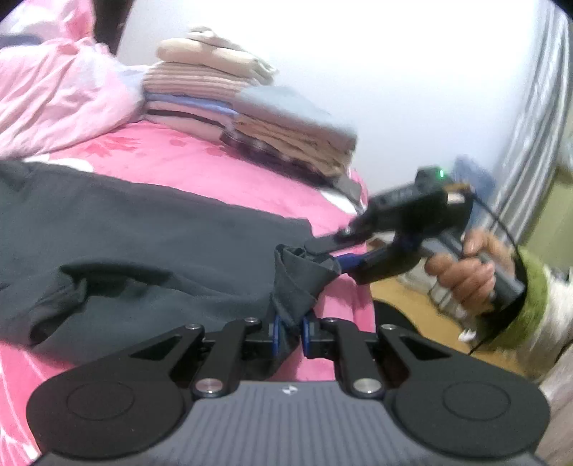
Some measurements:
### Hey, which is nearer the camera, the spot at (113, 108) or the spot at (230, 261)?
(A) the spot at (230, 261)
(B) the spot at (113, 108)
(A) the spot at (230, 261)

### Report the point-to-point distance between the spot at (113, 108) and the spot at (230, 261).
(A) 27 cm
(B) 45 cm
(B) 45 cm

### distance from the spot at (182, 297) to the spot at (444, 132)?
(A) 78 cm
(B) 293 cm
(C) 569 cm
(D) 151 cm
(D) 151 cm

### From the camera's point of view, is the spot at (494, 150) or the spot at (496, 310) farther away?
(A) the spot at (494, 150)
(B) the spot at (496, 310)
(A) the spot at (494, 150)

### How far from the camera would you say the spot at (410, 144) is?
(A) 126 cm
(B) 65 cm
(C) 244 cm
(A) 126 cm

